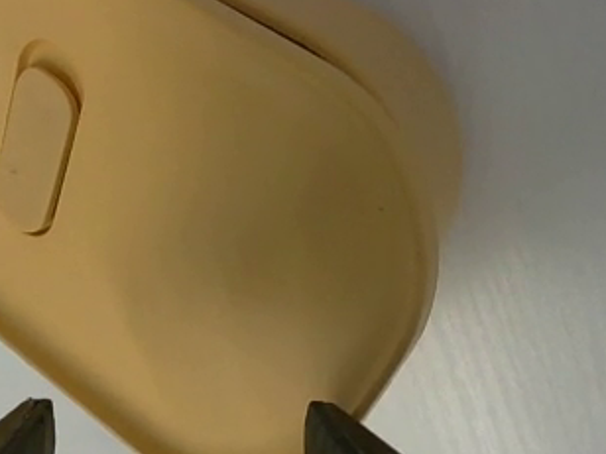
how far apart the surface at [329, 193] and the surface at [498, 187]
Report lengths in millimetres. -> 55 mm.
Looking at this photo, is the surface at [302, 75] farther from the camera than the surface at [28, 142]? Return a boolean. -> False
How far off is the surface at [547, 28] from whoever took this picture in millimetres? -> 167 mm.
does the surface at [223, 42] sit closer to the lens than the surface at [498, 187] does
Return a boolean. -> True
